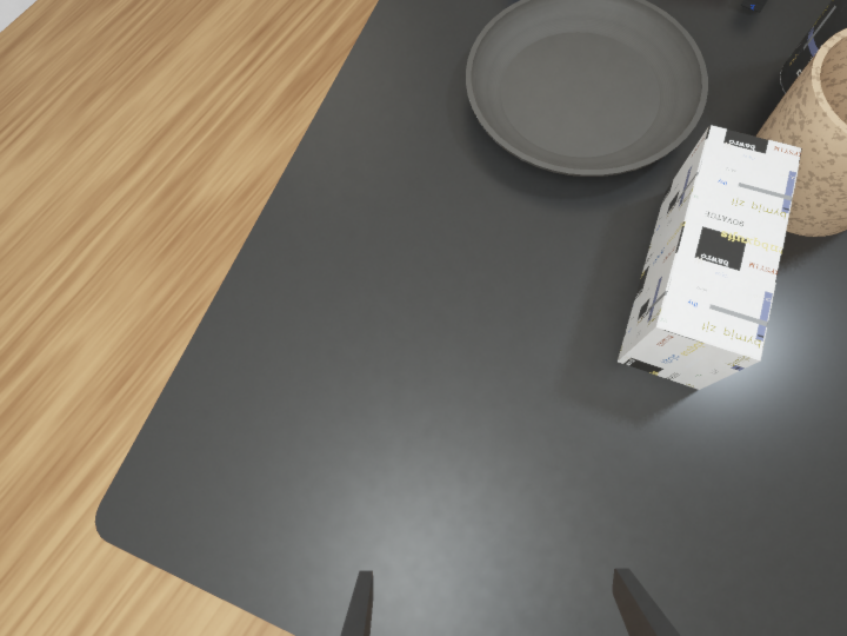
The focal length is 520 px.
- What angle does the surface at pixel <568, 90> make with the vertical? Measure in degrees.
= 90
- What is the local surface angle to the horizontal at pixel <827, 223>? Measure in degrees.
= 86
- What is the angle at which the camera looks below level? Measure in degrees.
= 70
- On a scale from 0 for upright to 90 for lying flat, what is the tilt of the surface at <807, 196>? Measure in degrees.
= 3
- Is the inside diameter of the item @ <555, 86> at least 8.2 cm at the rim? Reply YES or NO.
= YES
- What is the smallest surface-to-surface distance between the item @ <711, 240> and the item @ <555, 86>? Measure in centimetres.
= 1.6
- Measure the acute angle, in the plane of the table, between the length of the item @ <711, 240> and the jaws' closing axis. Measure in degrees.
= 68
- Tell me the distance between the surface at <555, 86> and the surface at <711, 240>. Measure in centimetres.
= 19.1
